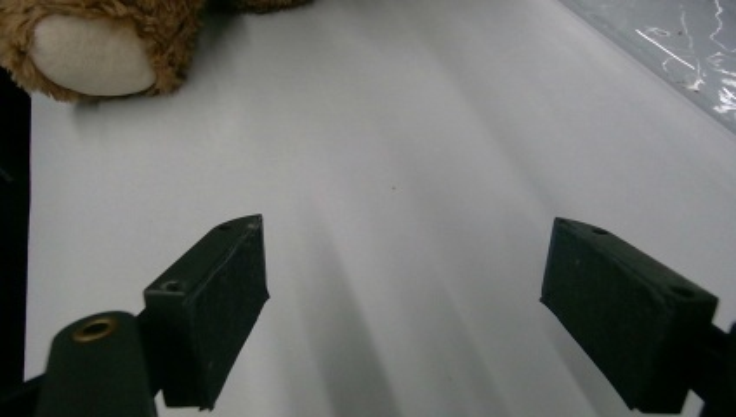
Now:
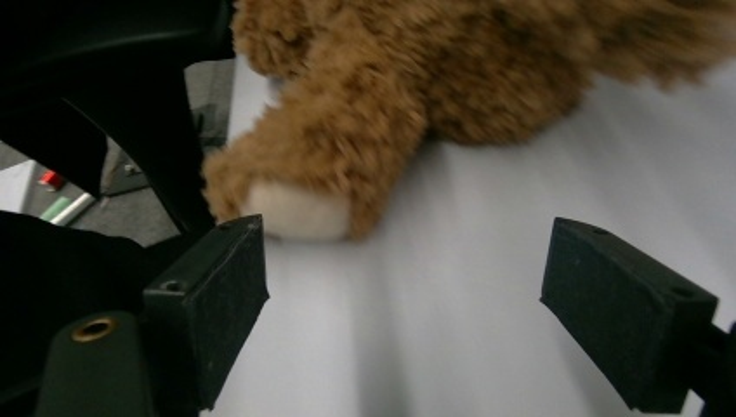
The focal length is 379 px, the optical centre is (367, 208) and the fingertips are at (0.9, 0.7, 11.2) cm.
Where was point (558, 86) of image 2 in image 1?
out of view
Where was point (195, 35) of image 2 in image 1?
out of view
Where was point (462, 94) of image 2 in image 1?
out of view
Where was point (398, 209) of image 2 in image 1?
[205, 66]
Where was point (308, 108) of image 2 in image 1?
out of view
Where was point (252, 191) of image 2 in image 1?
[35, 30]
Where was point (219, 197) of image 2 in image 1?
[3, 43]
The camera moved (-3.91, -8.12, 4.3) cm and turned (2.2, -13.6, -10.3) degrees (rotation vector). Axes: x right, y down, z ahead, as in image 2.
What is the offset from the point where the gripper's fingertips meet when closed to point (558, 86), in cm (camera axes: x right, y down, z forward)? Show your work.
In image 1: out of view, so can't triangulate
Estimated depth: about 16.8 cm
Right of the camera = (x - centre x) * depth / focal length = (558 - 367) * 16.8 / 379 = 8.5 cm
Down from the camera = (y - centre y) * depth / focal length = (86 - 208) * 16.8 / 379 = -5.4 cm
From the fingertips = (right, down, depth) - fingertips = (8.5, -5.4, 16.8) - (0.9, 0.7, 11.2) = (7.6, -6.1, 5.6) cm
Between the fingers? no
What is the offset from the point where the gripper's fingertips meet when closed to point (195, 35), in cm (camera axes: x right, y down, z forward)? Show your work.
In image 1: out of view, so can't triangulate
Estimated depth: about 26.7 cm
Right of the camera: about -12.3 cm
Down from the camera: about -12.3 cm
From the fingertips = (right, down, depth) - fingertips = (-12.3, -12.3, 26.7) - (0.9, 0.7, 11.2) = (-13.2, -13.0, 15.5) cm
Between the fingers? no
